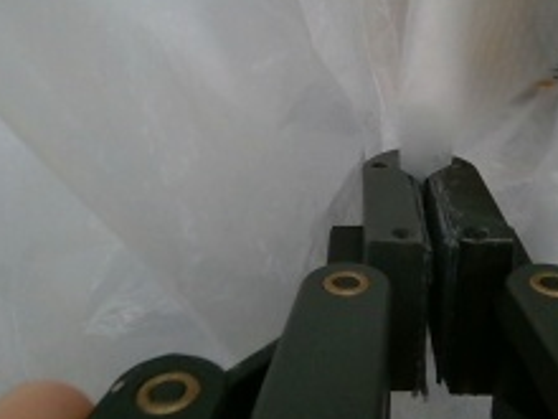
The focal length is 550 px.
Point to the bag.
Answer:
(204, 77)

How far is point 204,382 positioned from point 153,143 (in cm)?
11.5

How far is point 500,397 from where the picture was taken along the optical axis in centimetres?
7.8

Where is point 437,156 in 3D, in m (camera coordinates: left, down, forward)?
(-0.034, -0.011, 0.113)

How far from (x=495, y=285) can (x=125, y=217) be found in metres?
0.12

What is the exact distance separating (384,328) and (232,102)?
11.8cm

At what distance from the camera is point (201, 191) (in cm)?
17.0

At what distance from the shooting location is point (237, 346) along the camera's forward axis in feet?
0.56

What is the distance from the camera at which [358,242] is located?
0.311 feet

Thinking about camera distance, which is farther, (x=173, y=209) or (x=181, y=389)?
(x=173, y=209)

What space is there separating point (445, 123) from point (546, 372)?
6.4 cm

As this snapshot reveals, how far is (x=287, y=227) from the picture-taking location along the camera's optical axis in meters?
0.17

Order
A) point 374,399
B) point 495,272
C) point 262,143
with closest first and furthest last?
point 374,399 < point 495,272 < point 262,143

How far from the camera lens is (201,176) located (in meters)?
0.17

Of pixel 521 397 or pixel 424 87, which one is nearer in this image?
pixel 521 397

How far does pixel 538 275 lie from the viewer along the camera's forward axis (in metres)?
0.07

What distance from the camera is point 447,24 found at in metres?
0.11

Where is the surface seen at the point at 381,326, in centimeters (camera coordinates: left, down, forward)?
(-1.3, 1.4, 6.6)
